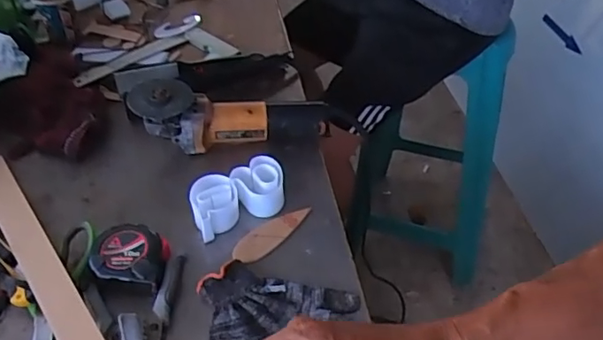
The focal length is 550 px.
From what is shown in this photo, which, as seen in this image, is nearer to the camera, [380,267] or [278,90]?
[278,90]

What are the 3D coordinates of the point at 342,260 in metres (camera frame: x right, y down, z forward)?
(0.050, 0.109, 0.660)

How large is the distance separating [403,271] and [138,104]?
1.12 m

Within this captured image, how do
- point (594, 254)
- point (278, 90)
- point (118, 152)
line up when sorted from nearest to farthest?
point (594, 254)
point (118, 152)
point (278, 90)

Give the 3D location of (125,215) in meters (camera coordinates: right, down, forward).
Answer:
(-0.237, 0.061, 0.739)

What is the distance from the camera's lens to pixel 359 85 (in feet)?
3.62

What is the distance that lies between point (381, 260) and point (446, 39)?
79.4 cm

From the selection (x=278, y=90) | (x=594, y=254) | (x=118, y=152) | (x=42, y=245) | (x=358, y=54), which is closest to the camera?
(x=594, y=254)

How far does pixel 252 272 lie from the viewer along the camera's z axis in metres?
0.64

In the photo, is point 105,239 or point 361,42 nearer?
point 105,239

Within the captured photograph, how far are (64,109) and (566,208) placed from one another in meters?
1.48

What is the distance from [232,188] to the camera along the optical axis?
70.0 centimetres

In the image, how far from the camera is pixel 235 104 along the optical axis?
781 millimetres

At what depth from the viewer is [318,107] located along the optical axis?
0.81m

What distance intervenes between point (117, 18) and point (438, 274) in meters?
1.14

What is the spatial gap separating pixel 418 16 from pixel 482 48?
0.534 ft

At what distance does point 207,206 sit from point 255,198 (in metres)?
0.06

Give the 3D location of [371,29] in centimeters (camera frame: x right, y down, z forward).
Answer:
(14.0, -27.8, 108.8)

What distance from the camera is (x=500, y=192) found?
1.66m

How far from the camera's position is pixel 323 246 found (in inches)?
26.51

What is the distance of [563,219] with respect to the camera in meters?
1.70

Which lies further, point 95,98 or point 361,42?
point 361,42

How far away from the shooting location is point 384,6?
1.05 m
